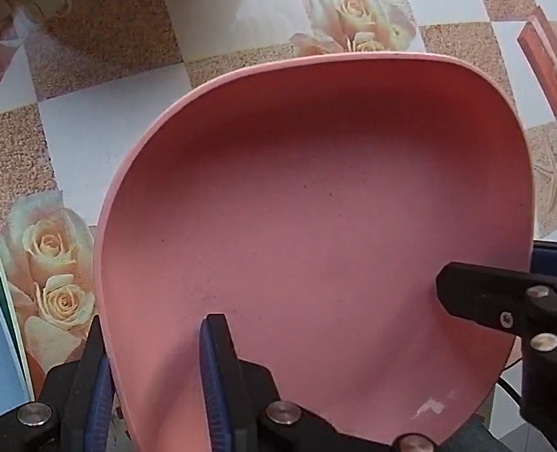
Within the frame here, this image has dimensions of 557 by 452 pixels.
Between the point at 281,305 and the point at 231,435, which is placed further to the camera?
the point at 281,305

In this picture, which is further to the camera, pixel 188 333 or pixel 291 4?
pixel 291 4

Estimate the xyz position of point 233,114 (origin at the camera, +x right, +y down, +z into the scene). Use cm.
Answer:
(-1.1, -2.9, 11.5)

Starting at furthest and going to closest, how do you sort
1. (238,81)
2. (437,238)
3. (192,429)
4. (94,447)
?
(437,238) → (192,429) → (238,81) → (94,447)

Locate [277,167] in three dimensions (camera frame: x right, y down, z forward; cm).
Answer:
(0.0, -1.7, 13.2)

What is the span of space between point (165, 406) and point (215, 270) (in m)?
0.04

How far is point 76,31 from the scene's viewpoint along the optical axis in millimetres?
142

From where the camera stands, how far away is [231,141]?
0.12 meters

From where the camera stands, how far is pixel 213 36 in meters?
0.15

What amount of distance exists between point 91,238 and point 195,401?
0.223 feet

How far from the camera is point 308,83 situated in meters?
0.11

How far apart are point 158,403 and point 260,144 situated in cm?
8.0

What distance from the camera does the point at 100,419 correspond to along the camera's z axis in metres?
0.08

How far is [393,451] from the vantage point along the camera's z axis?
2.90 inches

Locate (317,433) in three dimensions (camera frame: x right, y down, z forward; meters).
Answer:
(0.009, 0.037, 0.075)

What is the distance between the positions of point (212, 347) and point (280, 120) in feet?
0.21

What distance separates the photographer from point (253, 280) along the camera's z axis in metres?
0.14

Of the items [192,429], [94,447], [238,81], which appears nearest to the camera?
[94,447]

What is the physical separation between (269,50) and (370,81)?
2.24 inches

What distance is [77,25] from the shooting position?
14.2 centimetres

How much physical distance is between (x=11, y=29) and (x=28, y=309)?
108 millimetres

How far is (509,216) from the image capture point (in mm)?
147

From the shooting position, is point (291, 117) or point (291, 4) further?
point (291, 4)
